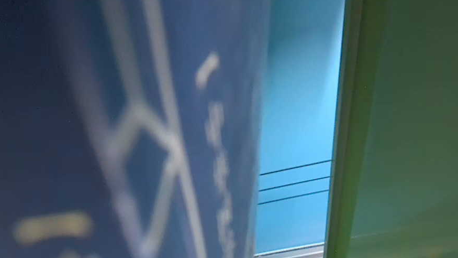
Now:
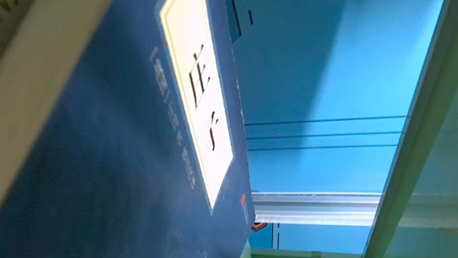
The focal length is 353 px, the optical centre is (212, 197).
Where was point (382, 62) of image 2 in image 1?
[302, 110]
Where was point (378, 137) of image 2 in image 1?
[310, 185]
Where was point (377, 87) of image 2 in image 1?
[301, 135]
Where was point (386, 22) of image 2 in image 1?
[299, 72]
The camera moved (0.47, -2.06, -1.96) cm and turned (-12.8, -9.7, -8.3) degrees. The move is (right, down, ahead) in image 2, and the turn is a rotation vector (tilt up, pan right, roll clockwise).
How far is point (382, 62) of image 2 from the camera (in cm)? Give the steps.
Match in image 1: (302, 110)
Lens distortion: small, but non-square pixels can throw off triangulation
Depth: about 32.6 cm
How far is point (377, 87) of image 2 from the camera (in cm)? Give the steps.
Match in image 1: (301, 135)
Lens distortion: small, but non-square pixels can throw off triangulation
Depth: about 36.0 cm
